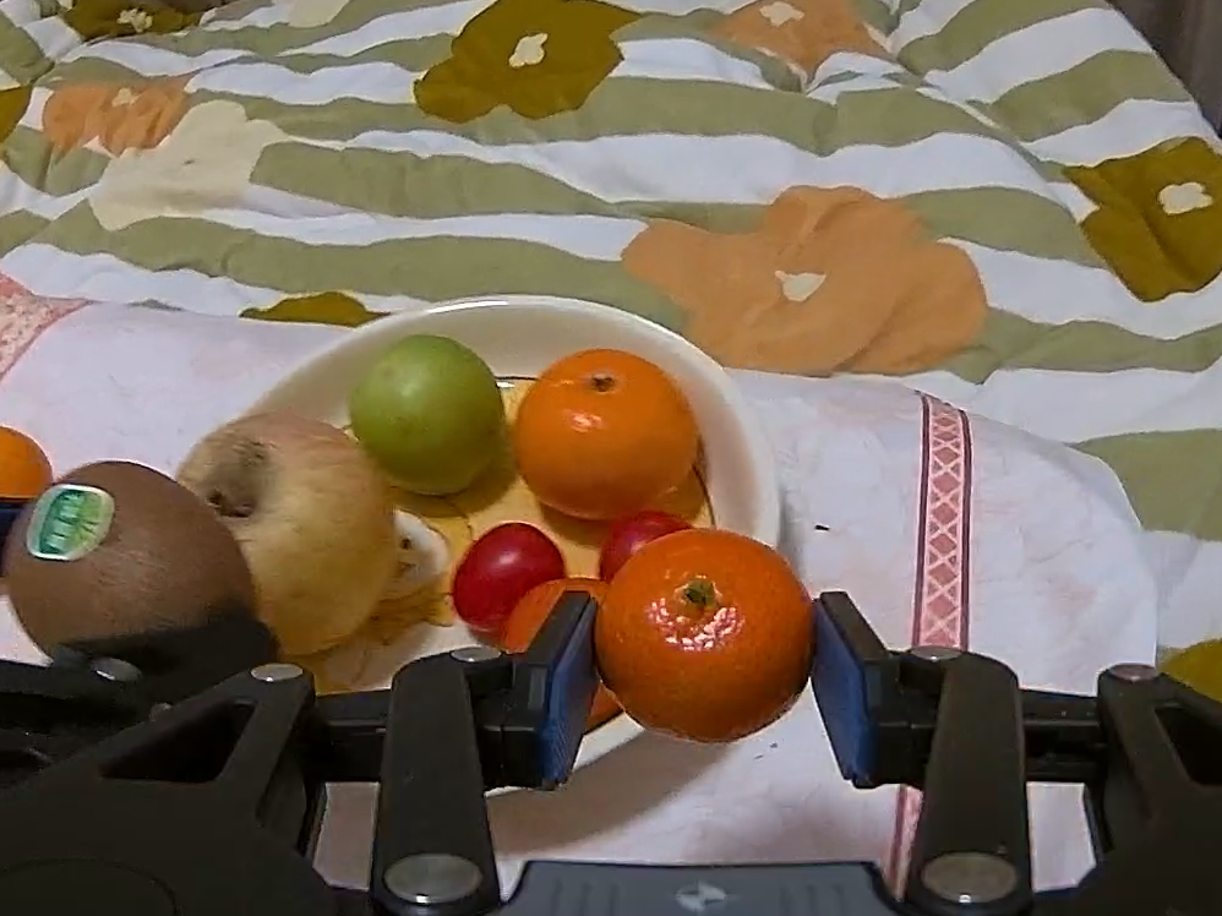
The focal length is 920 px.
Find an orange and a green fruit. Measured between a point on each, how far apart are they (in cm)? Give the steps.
Orange: at (708, 619), depth ≈ 12.6 cm
Green fruit: at (429, 414), depth ≈ 28.5 cm
Offset in the image plane ≈ 9.1 cm
Depth offset = 28.5 − 12.6 = 15.9 cm
Straight-line distance = √(offset in the image plane² + depth offset²) = √(9.1² + 15.9²) = 18.3 cm
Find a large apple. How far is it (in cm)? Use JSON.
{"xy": [306, 508], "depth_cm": 22.8}
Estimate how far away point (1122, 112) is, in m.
0.83
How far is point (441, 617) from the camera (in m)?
0.27
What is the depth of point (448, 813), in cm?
6.7
